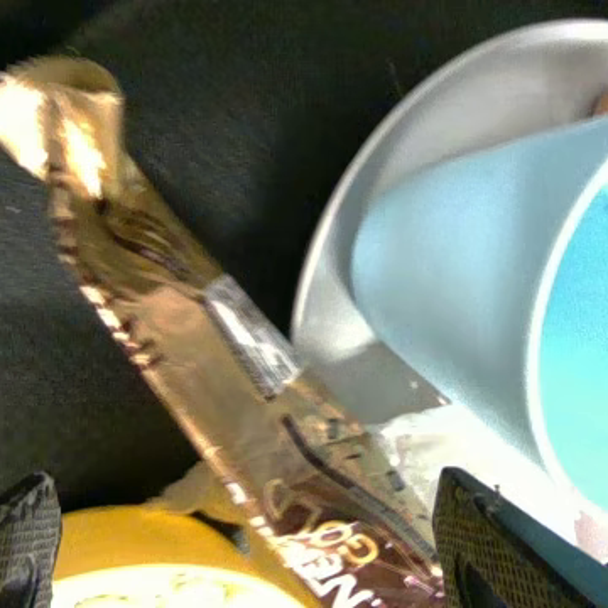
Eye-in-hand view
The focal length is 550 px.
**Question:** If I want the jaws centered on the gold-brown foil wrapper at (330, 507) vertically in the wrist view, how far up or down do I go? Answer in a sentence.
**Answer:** To line the gripper up with the gold-brown foil wrapper in its own frame, it must move 0.8 inches down.

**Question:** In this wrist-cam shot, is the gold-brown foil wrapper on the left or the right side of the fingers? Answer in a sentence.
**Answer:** To grasp the gold-brown foil wrapper, the jaws have to slide right.

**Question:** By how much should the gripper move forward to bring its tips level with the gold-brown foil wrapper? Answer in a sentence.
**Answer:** For the fingertips to be even with the gold-brown foil wrapper, the arm must advance 0.7 inches.

